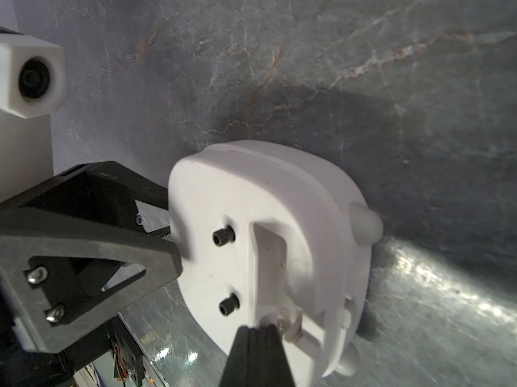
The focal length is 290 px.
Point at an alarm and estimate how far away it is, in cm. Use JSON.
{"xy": [266, 215], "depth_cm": 10.2}
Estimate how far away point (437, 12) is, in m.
0.09
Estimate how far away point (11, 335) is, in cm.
14.1
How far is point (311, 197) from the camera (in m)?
0.10
